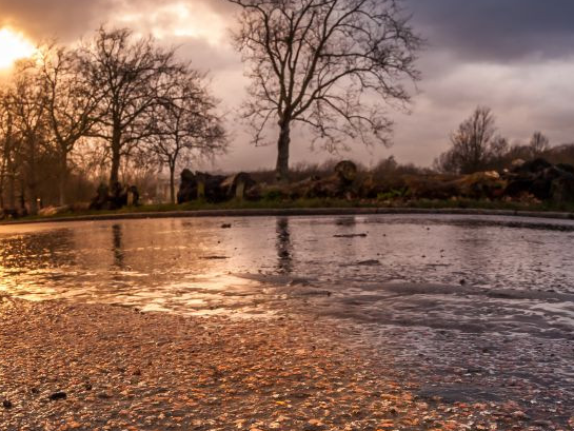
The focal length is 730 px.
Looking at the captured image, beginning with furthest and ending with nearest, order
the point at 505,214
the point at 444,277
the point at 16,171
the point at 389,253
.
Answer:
the point at 16,171, the point at 505,214, the point at 389,253, the point at 444,277

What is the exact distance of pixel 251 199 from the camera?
28.6 meters

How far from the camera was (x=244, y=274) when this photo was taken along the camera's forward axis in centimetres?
904

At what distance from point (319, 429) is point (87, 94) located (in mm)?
38081

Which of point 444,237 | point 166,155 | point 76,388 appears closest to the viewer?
point 76,388

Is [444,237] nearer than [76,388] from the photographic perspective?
No

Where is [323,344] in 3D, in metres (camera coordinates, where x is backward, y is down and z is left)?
(-5.11, 0.89, -0.28)

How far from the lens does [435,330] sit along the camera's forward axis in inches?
216

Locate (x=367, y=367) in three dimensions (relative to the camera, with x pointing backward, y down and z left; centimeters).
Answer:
(-444, 92, -50)

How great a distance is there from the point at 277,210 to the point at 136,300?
1688 cm

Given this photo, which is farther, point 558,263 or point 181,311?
point 558,263

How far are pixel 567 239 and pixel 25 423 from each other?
11825mm

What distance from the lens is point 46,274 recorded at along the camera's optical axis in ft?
32.8

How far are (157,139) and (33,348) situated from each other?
33587 millimetres

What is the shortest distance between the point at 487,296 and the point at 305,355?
2.89m

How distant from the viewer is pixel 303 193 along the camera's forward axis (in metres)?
28.0

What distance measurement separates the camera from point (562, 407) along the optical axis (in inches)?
140

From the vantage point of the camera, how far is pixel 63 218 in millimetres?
29521

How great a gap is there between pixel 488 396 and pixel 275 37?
27.7 metres

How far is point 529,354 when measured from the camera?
4.65m

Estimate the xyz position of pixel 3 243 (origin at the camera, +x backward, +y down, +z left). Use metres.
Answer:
(-16.51, 0.58, 5.64)

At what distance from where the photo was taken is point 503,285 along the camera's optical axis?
7.77 meters

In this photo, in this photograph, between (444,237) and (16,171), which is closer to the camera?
(444,237)
